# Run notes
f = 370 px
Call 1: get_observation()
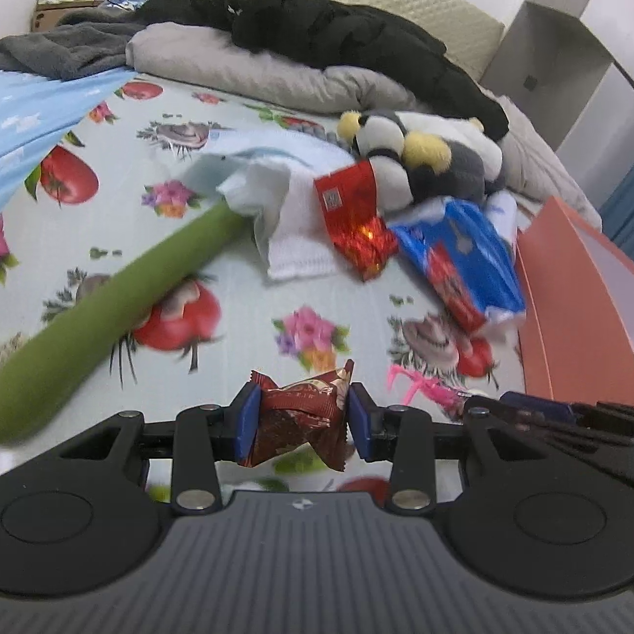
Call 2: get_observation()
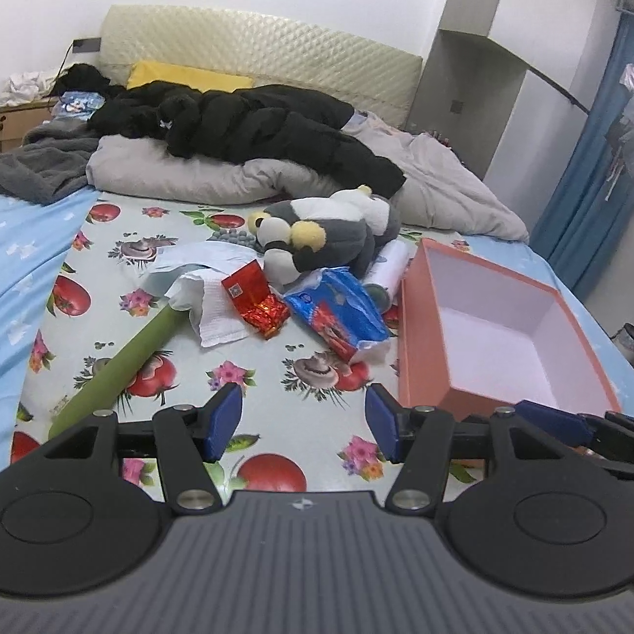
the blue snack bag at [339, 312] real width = 9 centimeters
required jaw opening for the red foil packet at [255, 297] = 6 centimeters
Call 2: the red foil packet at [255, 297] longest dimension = 10 centimeters
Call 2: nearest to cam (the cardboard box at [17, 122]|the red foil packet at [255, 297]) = The red foil packet
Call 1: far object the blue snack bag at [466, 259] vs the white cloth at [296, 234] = The blue snack bag
